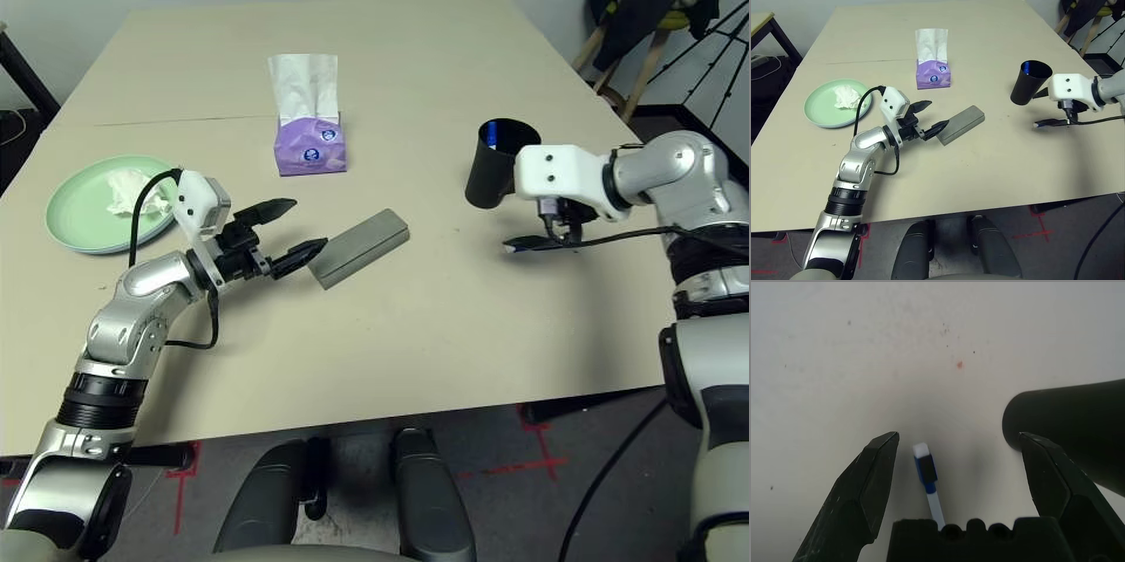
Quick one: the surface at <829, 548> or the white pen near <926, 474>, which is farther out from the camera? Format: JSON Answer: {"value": "white pen near <926, 474>"}
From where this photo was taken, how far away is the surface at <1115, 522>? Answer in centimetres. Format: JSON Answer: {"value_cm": 6.6}
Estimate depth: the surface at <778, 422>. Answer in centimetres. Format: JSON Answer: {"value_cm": 14.7}
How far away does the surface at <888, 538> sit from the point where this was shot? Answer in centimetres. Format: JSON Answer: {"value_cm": 18.2}
